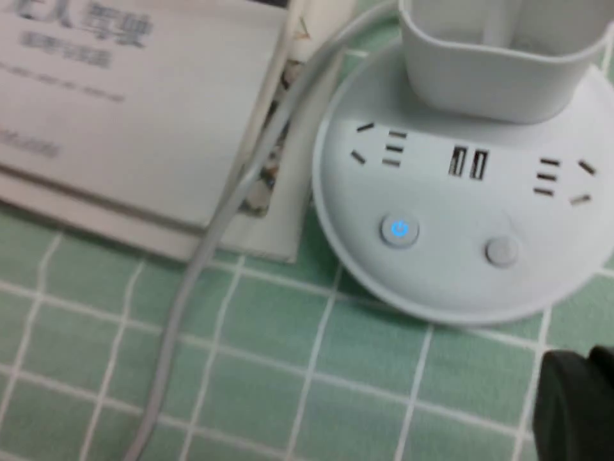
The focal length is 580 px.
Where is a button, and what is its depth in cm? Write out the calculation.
Position in the image: (399, 225)
Endpoints: (381, 230), (418, 230)
Apparent span = 418 - 381 = 37 px
Real span ≈ 1.5 cm
Depth = focal length * real span / apparent span = 580 * 1.5 / 37 = 23.5 cm
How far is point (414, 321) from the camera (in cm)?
26.1
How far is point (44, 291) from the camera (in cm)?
28.4
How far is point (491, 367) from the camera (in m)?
0.255
